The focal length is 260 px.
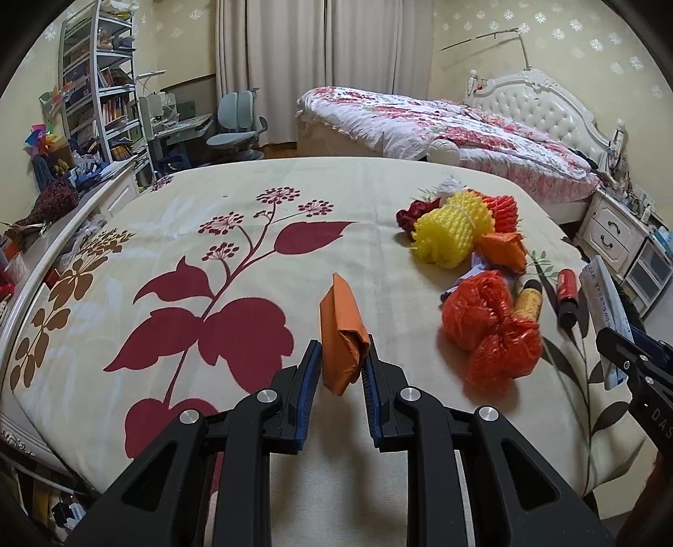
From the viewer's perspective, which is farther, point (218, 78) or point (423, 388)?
point (218, 78)

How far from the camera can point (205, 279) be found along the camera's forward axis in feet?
0.67

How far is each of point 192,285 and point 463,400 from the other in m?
0.22

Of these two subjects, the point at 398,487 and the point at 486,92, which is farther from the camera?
the point at 486,92

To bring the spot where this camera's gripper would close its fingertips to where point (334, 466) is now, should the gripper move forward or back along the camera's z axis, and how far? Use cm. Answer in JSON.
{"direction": "back", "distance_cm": 2.3}

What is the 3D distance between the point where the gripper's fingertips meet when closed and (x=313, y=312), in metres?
0.05

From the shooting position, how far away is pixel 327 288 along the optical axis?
0.643ft

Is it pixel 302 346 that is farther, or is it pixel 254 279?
pixel 254 279

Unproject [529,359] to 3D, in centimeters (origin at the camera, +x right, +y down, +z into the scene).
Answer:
(10.9, 4.4, 11.2)

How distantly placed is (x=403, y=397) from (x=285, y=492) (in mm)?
85

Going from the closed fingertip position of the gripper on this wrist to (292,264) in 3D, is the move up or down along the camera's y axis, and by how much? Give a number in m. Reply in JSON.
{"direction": "up", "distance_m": 0.050}

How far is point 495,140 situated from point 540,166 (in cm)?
27.3

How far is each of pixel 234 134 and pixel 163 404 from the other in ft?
8.09

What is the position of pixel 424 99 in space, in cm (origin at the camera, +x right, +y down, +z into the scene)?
(111.8, -238.3, 259.4)

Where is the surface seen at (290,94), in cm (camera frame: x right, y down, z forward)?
(-51.0, -200.4, 217.6)

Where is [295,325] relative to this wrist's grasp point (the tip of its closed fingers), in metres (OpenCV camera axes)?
(-0.028, -0.006, 0.041)

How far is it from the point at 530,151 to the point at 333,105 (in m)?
1.04

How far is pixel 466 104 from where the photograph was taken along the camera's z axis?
7.320 ft

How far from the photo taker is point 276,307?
182mm

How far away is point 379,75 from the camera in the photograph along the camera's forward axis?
2.26m

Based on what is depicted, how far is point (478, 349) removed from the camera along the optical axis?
131 mm

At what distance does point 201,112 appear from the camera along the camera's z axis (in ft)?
6.60

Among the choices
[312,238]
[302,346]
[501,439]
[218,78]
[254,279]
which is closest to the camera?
[501,439]

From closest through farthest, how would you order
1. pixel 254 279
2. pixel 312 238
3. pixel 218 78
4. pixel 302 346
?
1. pixel 302 346
2. pixel 254 279
3. pixel 312 238
4. pixel 218 78

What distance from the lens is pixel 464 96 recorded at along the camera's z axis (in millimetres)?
2251

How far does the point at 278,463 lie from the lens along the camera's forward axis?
0.11 meters

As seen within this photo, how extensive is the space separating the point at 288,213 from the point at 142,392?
0.23 m
